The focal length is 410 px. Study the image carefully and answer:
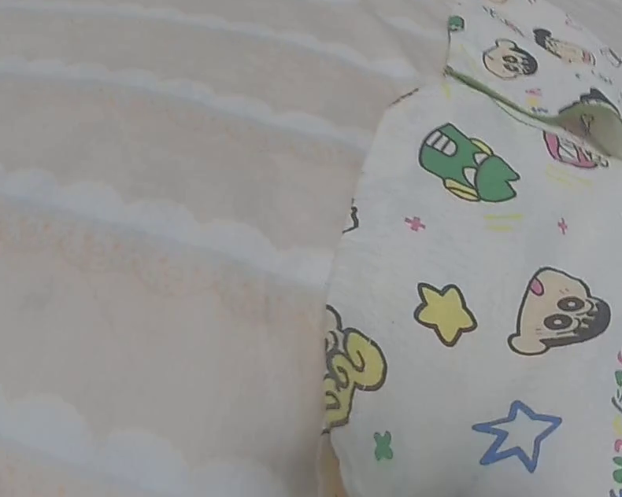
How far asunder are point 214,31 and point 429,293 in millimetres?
203

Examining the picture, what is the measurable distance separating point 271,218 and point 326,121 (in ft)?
0.221

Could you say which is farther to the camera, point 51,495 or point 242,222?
point 242,222

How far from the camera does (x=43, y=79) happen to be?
0.193 m

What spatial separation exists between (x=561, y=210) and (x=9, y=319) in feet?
0.716

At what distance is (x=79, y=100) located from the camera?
0.599 ft

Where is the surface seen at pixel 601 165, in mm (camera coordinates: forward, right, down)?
(196, 158, -53)

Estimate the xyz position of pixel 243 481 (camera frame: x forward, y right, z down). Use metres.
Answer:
(0.098, -0.020, 0.062)

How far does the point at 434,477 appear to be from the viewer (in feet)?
0.314

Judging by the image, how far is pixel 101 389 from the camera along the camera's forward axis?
0.352 feet

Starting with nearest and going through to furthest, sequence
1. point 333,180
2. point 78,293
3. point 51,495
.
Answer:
point 51,495 → point 78,293 → point 333,180

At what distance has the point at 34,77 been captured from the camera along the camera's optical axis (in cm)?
19.4

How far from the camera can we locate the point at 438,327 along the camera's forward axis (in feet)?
0.403

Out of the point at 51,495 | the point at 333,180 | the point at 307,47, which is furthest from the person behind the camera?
the point at 307,47

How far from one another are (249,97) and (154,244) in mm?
95

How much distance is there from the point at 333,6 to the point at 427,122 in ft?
0.490

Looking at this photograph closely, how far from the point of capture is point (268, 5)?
0.266m

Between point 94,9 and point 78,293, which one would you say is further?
point 94,9

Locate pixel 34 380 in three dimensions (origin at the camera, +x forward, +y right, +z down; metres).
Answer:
(0.106, -0.084, 0.035)

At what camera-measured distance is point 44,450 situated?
0.097m

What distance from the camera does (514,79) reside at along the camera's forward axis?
230mm

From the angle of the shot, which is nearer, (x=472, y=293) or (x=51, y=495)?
(x=51, y=495)

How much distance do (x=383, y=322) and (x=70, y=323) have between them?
0.097m
